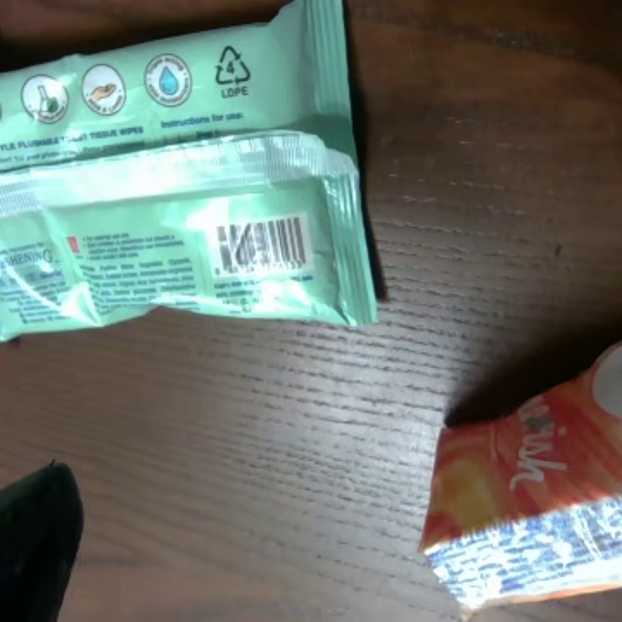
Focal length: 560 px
Prompt: I'd like the real length of the barcode seen at (261, 244), please. [m] Leave out the unit.
Response: 0.025

Prompt: In this image, is the barcode seen at (261, 244) narrower than 0.03 metres?
Response: yes

Prompt: How far is the barcode seen at (261, 244) from the orange pocket tissue pack seen at (527, 536) (m)? Leave out the unit.
Response: 0.096

Prompt: what is distance of the teal packet seen at (211, 225) to the camera
[m] Leave out the unit.
Response: 0.152

